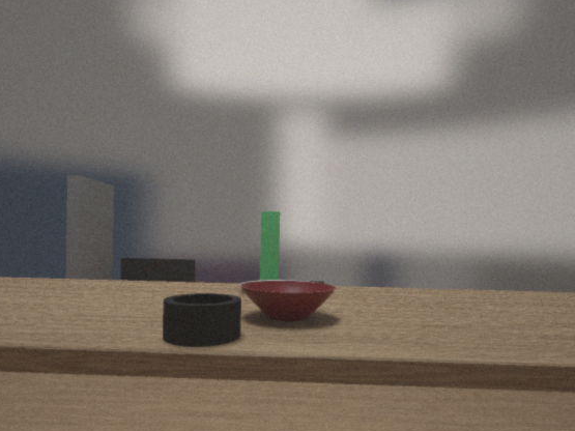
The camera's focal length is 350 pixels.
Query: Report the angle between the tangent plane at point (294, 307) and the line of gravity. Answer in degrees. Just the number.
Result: 44
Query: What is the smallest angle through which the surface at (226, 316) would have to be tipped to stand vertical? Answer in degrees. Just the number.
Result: 0
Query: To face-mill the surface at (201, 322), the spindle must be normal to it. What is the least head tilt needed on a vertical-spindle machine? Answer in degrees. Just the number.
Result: 90
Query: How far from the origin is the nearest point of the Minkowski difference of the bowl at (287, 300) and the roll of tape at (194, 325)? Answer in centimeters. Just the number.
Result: 3.8
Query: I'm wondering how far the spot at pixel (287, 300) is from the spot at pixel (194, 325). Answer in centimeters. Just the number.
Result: 15.0
